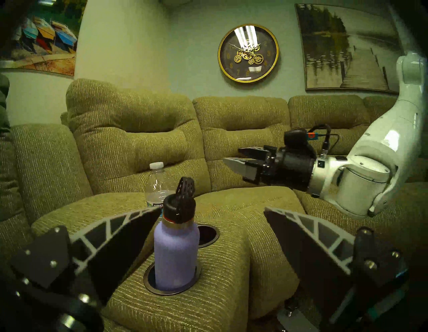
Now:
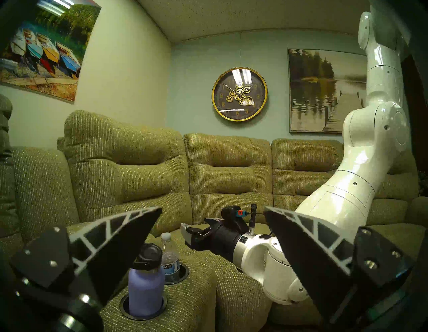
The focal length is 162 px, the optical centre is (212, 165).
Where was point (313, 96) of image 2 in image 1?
[327, 50]
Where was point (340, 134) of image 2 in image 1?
[357, 90]
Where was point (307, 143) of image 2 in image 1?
[327, 98]
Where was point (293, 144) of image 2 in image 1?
[312, 101]
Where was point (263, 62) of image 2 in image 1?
[270, 17]
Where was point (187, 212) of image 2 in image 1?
[205, 178]
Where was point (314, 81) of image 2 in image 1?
[327, 35]
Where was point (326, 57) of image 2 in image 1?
[335, 12]
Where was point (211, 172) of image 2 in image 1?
[226, 136]
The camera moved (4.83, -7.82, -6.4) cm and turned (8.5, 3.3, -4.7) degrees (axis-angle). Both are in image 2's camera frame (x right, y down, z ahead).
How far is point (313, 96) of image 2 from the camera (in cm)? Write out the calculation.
Match in image 1: (327, 50)
Lens distortion: too large to triangulate
Depth by eye ≈ 149.6 cm
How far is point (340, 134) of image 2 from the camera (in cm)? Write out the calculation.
Match in image 1: (357, 90)
Lens distortion: too large to triangulate
Depth by eye ≈ 144.2 cm
